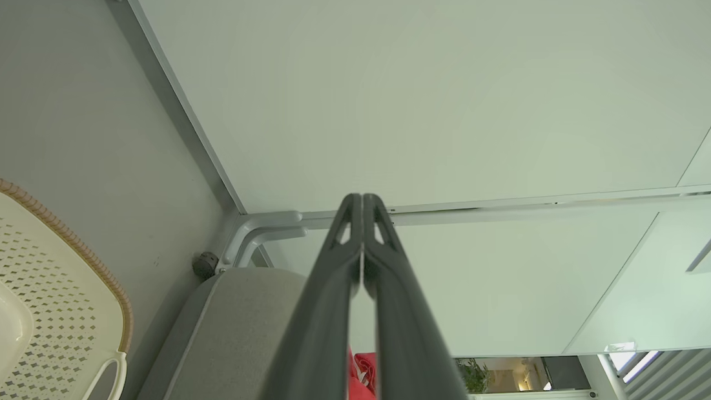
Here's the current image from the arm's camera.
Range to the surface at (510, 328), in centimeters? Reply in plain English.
The surface at (510, 328) lies at roughly 128.5 centimetres from the camera.
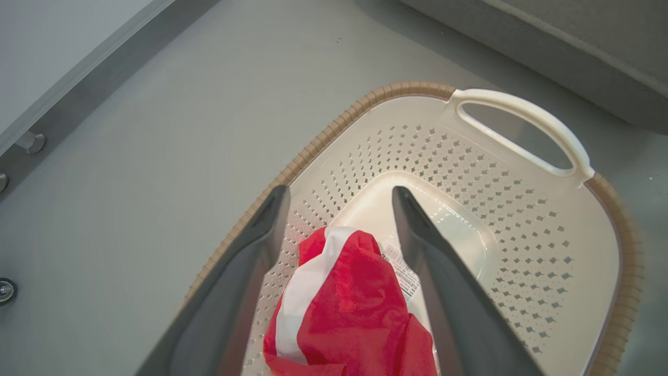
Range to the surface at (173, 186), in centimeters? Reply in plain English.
The surface at (173, 186) lies at roughly 38.0 centimetres from the camera.
